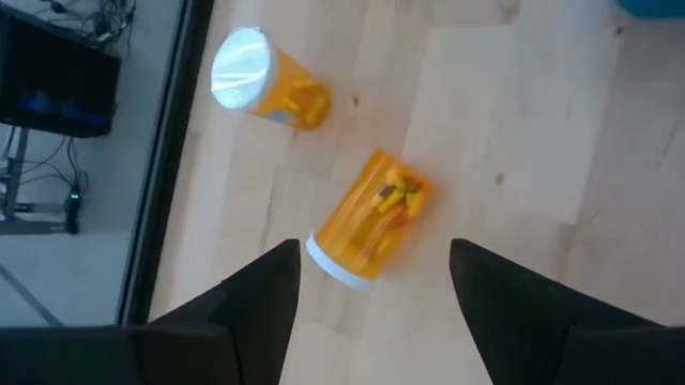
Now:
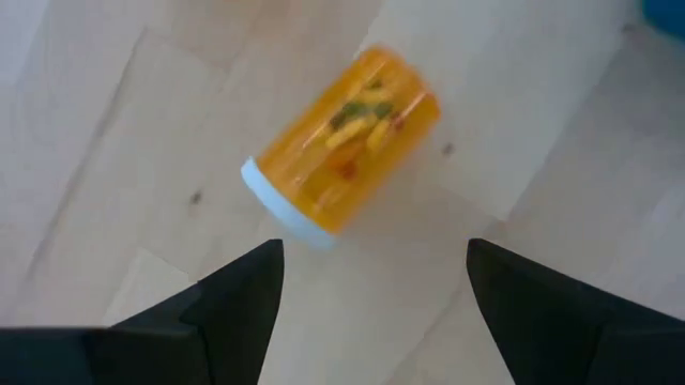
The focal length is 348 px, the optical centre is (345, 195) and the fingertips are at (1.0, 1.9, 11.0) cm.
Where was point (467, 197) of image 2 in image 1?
[529, 212]
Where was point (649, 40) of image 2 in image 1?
[644, 30]
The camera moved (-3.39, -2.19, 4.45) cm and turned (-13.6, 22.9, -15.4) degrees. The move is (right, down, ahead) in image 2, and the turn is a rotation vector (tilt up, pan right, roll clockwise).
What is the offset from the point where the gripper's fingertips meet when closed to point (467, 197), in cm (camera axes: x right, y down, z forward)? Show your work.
Match in image 1: (529, 212)
Lens distortion: small
Corrected for the turn = (529, 212) rotated by (13.6, -22.9, 15.4) degrees = (377, 157)
Disparity in x = 377 − 467 = -90 px
Pixels from centre = 377 − 345 = 32 px
Depth = (focal length × move right − pixels from centre × move ahead) / disparity = (348 × (-3.39) − 32 × 4.45) / (-90) = (-1179.72 − 142.4) / (-90) = -1322.12 / (-90) = 14.7 cm
Right of the camera = (x − centre x) × depth / focal length = (467 − 345) × 14.7 / 348 = 5.2 cm
Down from the camera = (y − centre y) × depth / focal length = (197 − 195) × 14.7 / 348 = 0.1 cm
From the fingertips = (right, down, depth) − fingertips = (5.2, 0.1, 14.7) − (1.0, 1.9, 11.0) = (4.2, -1.8, 3.7) cm
Between the fingers? no
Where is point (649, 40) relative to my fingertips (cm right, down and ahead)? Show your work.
Match in image 1: (644, 30)
Lens distortion: small
Corrected for the turn = (644, 30) rotated by (13.6, -22.9, 15.4) degrees = (511, 33)
Disparity in x = 511 − 649 = -138 px
Pixels from centre = 511 − 345 = 166 px
Depth = (focal length × move right − pixels from centre × move ahead) / disparity = (348 × (-3.39) − 166 × 4.45) / (-138) = (-1179.72 − 738.7) / (-138) = -1918.42 / (-138) = 13.9 cm
Right of the camera ≈ 12.3 cm
Down from the camera ≈ -6.3 cm
From the fingertips = (right, down, depth) − fingertips = (12.3, -6.3, 13.9) − (1.0, 1.9, 11.0) = (11.3, -8.2, 2.9) cm
Between the fingers? no
